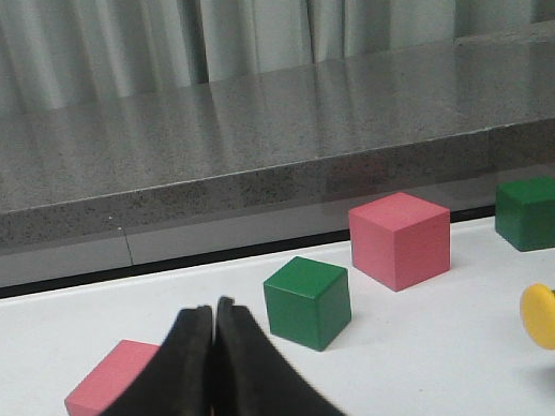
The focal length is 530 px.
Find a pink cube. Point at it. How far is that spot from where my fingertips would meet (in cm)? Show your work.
Where the fingertips would meet: at (210, 371), depth: about 11.6 cm
Pink cube: at (399, 232), depth: about 43.5 cm
Ahead = object depth - fingertip depth = 43.5 - 11.6 = 31.9 cm
Right of the fingertips: about 15.3 cm
Down from the fingertips: about -2.4 cm
Straight-line distance = sqrt(ahead^2 + right^2 + down^2) = sqrt(31.9^2 + 15.3^2 + (-2.4)^2) = 35.5 cm
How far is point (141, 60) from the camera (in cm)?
107.9
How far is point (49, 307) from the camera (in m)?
0.525
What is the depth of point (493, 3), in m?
1.122
